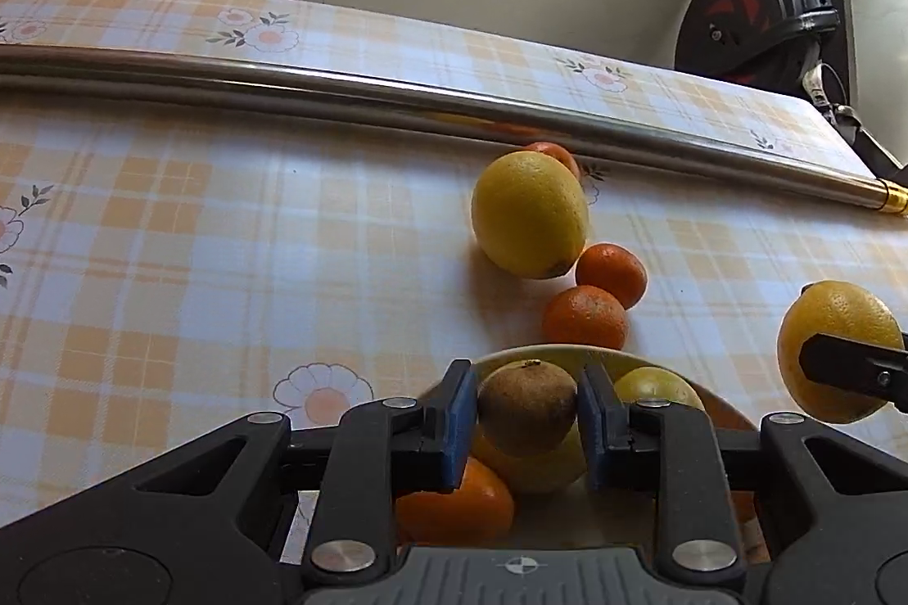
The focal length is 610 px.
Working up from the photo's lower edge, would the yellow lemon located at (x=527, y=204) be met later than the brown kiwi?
yes
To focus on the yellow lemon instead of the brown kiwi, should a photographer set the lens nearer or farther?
farther
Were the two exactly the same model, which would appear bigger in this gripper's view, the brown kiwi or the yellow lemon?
the brown kiwi
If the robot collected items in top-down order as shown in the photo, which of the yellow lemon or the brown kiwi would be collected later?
the brown kiwi
